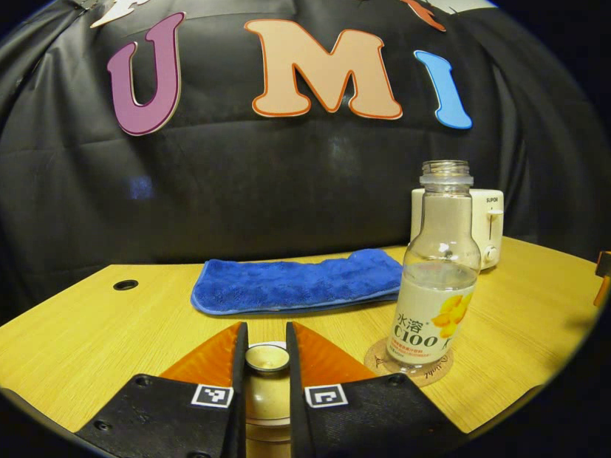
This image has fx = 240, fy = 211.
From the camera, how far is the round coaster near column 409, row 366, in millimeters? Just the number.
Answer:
156
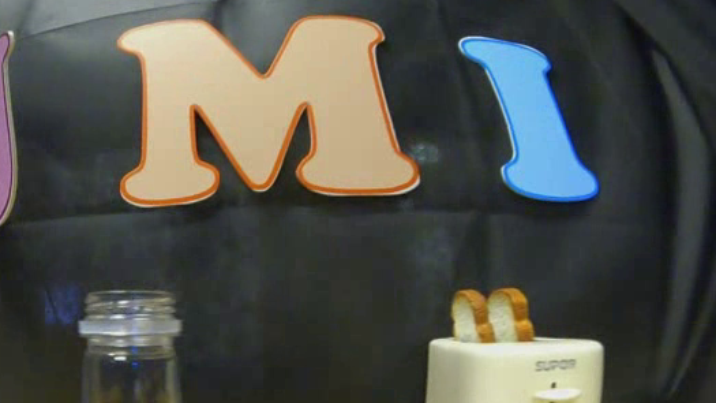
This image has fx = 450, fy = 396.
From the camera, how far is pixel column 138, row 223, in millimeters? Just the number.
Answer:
494
